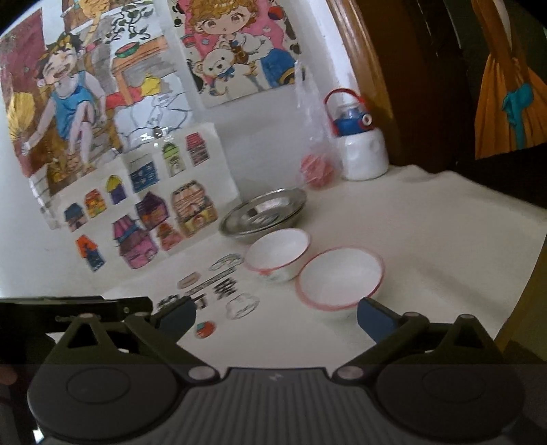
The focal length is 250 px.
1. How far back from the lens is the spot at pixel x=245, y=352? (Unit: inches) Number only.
10
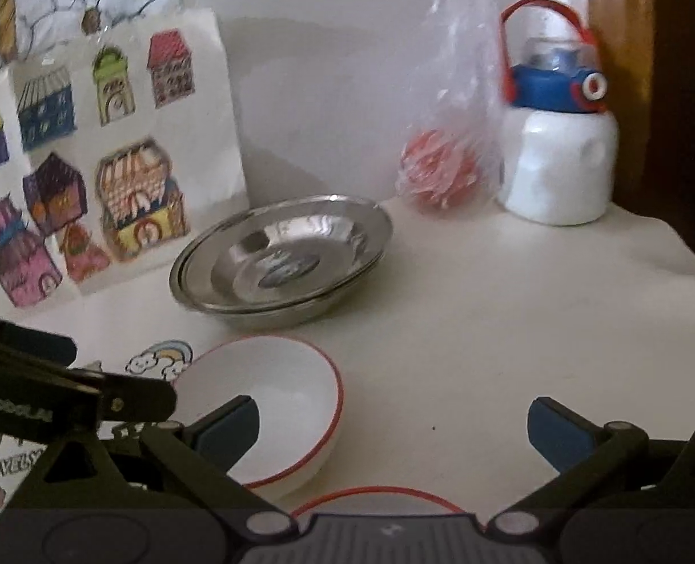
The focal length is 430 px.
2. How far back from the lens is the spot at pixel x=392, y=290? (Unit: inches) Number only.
12
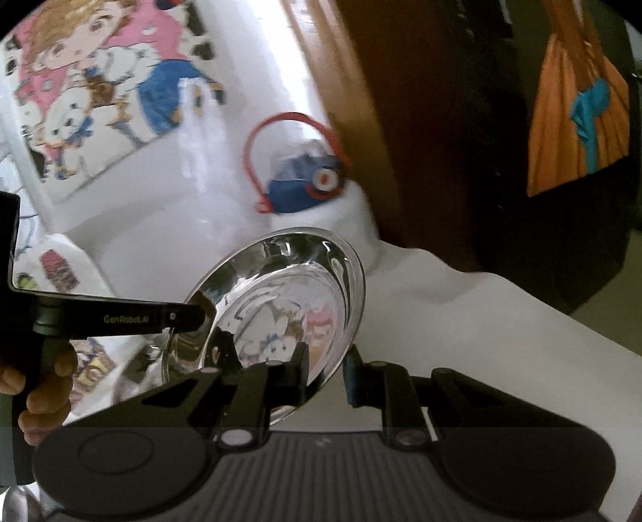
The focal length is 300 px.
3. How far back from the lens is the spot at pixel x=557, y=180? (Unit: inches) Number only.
19
